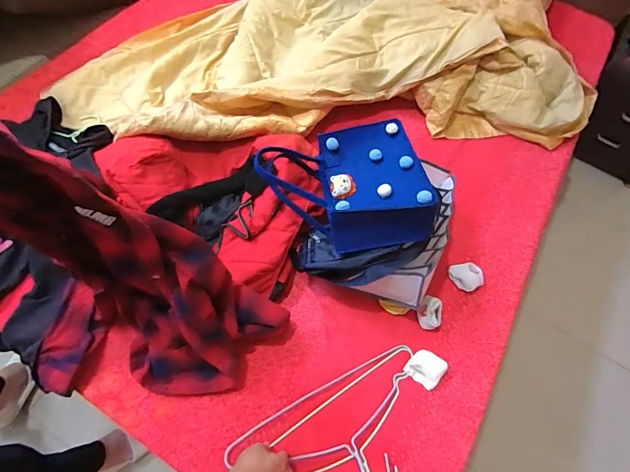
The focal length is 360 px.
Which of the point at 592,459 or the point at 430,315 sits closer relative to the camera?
the point at 430,315

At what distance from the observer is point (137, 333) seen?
0.778m

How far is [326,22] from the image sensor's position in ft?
3.986

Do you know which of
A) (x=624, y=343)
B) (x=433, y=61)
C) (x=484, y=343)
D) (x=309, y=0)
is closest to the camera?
(x=484, y=343)

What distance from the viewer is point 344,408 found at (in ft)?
2.449

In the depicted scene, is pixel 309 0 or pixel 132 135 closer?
pixel 132 135

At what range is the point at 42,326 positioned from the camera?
2.498 ft

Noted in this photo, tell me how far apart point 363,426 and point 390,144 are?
61.1 cm

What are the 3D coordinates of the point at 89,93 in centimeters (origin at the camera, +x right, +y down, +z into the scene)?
(-65.0, -41.1, 102.7)

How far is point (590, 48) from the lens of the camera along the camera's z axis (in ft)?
4.661

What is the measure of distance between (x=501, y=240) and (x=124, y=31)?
1.368 m

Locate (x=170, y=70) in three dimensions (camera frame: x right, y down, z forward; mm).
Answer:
(-439, -502, 1083)

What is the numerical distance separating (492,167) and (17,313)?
4.217 ft

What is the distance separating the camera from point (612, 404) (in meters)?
1.299

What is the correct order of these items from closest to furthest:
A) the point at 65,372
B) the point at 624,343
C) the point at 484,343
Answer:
the point at 65,372
the point at 484,343
the point at 624,343

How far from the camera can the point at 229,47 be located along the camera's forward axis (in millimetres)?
1102

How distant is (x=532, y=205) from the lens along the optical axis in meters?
1.024

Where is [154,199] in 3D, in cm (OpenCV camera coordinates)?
(-37.5, -8.5, 83.1)

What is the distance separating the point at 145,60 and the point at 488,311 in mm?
1201

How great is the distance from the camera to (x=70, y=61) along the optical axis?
1093 millimetres

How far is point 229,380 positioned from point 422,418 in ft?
1.363

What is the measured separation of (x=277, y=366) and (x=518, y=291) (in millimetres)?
622

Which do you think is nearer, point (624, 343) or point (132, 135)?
point (132, 135)
